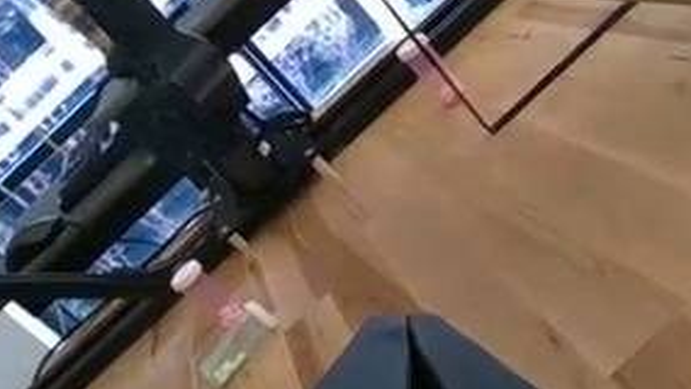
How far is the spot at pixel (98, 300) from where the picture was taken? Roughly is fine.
Around 79 cm

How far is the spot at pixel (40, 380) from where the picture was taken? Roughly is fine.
Around 81 cm

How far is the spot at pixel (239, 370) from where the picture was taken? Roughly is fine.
Around 56 cm

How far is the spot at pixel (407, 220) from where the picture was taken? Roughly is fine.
Around 56 cm

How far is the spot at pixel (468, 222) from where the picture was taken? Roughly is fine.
Around 49 cm

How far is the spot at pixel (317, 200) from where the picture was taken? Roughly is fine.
Around 71 cm

